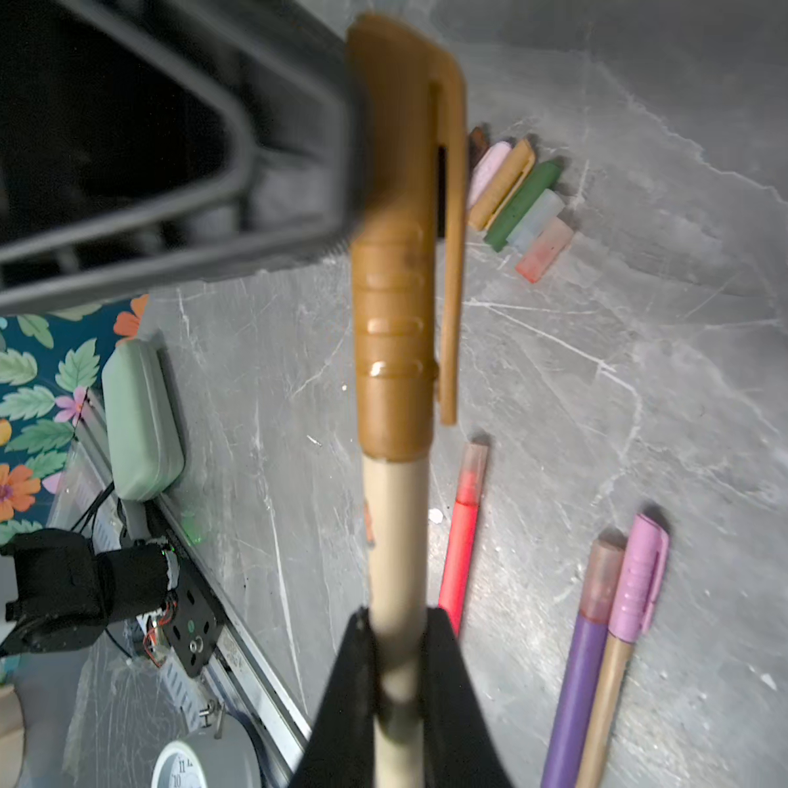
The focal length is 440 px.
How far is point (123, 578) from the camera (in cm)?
41.7
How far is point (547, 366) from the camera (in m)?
0.266
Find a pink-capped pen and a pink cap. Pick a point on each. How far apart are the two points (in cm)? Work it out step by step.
Pink-capped pen: pixel (638, 586), depth ≈ 21.8 cm
Pink cap: pixel (647, 540), depth ≈ 21.8 cm
Gap across the image ≈ 2.2 cm
Depth gap = 21.8 − 21.8 = 0.0 cm
Distance = √(gap across the image² + depth gap²) = √(2.2² + 0.0²) = 2.2 cm
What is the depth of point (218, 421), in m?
0.455
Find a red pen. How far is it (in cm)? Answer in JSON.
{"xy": [477, 452], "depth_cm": 27.6}
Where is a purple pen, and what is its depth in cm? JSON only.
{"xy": [608, 553], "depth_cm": 22.7}
